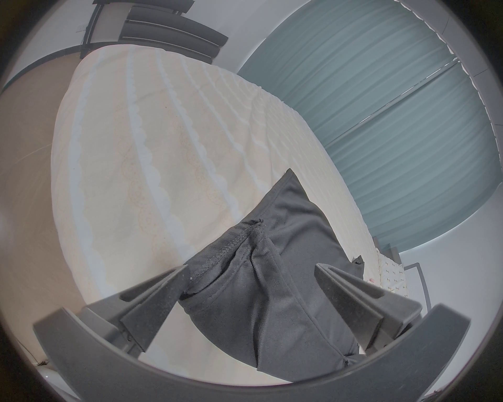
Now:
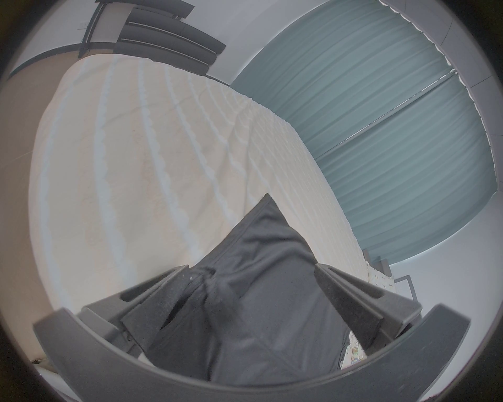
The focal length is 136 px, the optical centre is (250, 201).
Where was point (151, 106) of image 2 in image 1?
[177, 89]
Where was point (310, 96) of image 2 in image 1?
[316, 85]
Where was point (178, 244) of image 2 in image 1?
[220, 205]
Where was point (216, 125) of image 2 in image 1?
[235, 108]
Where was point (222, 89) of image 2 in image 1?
[233, 78]
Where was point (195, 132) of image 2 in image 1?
[219, 112]
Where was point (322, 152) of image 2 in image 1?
[329, 140]
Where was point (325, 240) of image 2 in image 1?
[340, 220]
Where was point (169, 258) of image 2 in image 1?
[213, 217]
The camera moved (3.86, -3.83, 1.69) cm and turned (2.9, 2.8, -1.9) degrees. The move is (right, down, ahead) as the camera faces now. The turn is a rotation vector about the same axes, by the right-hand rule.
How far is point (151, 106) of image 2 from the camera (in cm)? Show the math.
Same point in image 1: (177, 89)
Lens distortion: too large to triangulate
Depth ≈ 18.7 cm
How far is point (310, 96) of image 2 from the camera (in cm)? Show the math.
Same point in image 1: (316, 85)
Lens distortion: too large to triangulate
Depth ≈ 124.5 cm
